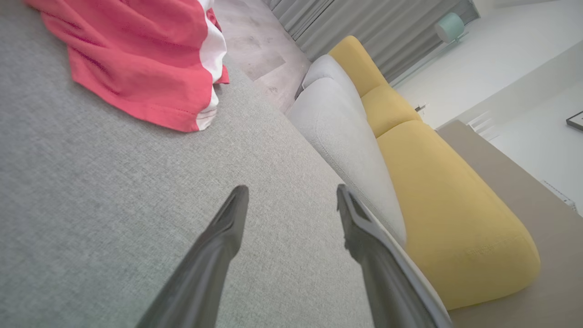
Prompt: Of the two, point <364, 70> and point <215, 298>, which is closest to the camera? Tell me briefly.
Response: Looking at point <364, 70> and point <215, 298>, what sits nearer the lens is point <215, 298>.

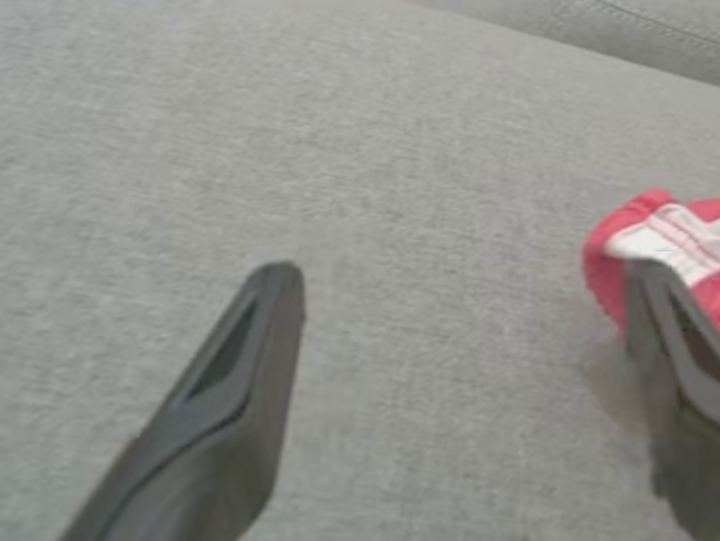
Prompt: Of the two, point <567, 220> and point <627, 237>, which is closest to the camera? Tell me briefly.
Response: Looking at point <567, 220> and point <627, 237>, what sits nearer the lens is point <627, 237>.

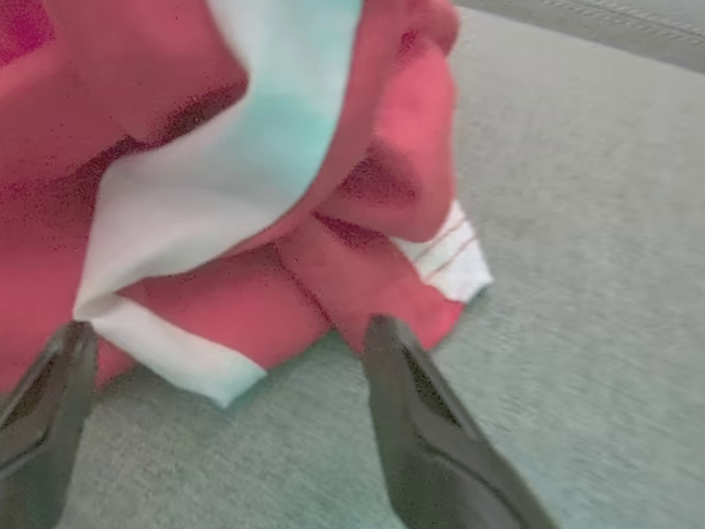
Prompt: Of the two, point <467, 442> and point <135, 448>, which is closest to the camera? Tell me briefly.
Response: Looking at point <467, 442> and point <135, 448>, what sits nearer the lens is point <467, 442>.

